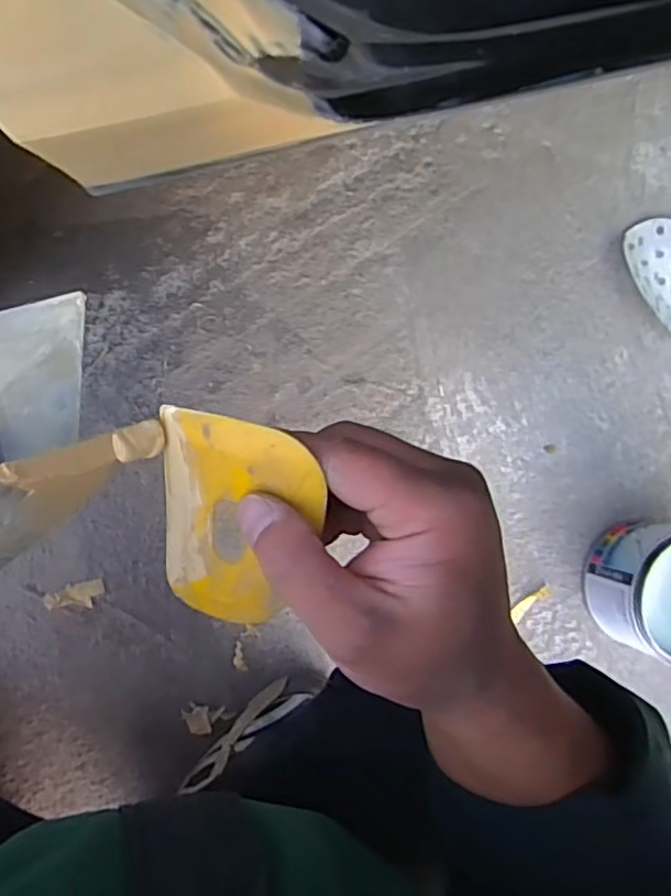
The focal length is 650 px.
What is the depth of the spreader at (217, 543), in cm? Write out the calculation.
Endpoints: (240, 420), (240, 624)
Real size ≈ 8.2 cm
Size in the image = 624 − 420 = 204 px
Distance from the camera = focal length × real size / size in the image = 650 × 8.2 / 204 = 26.1 cm
